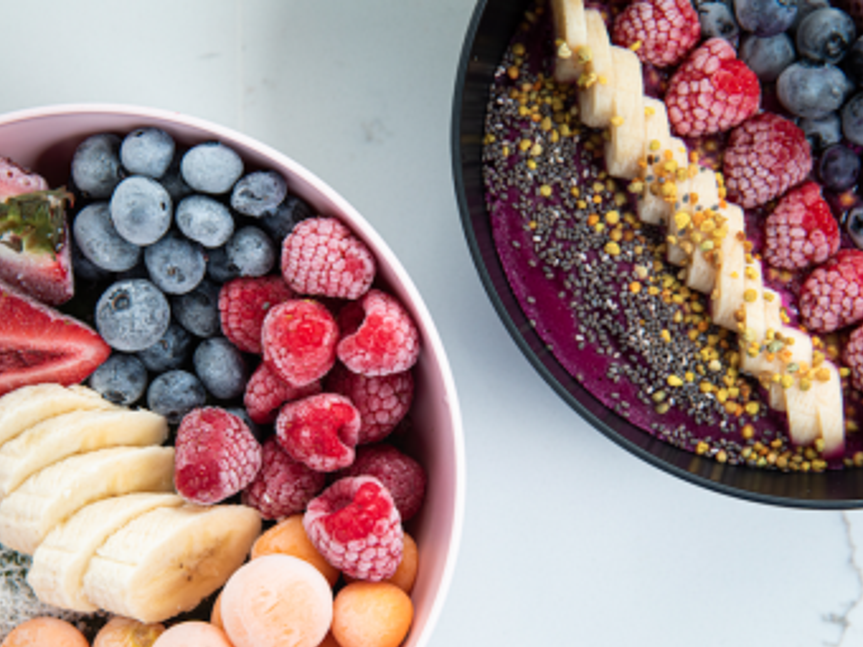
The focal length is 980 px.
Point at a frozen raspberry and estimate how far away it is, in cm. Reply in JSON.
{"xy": [356, 529], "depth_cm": 19.2}
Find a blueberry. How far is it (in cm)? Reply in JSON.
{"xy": [133, 315], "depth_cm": 20.6}
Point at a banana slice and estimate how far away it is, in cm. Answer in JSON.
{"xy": [64, 445], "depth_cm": 20.2}
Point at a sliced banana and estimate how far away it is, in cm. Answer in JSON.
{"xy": [79, 490], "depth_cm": 20.0}
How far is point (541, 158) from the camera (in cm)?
23.9
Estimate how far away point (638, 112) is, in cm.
22.9
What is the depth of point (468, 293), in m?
0.25
